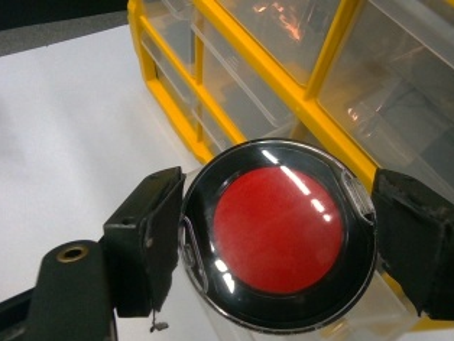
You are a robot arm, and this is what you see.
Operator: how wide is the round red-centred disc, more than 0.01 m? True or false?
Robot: True.
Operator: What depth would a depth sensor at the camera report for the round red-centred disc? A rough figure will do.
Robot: That's 0.08 m.
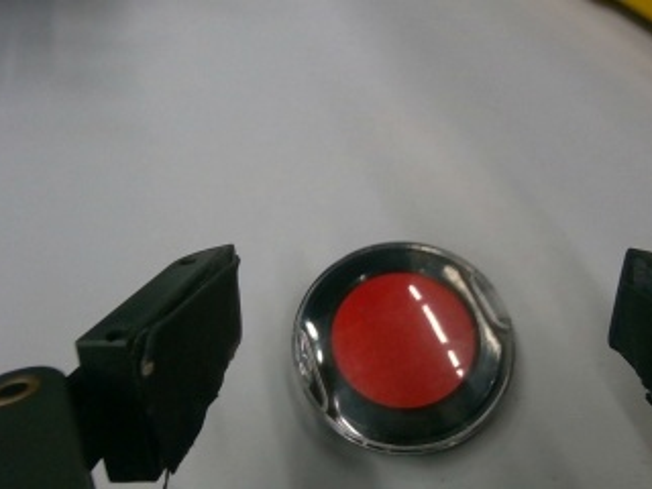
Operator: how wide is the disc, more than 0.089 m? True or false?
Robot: False.
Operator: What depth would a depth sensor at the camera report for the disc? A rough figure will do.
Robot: That's 0.12 m.
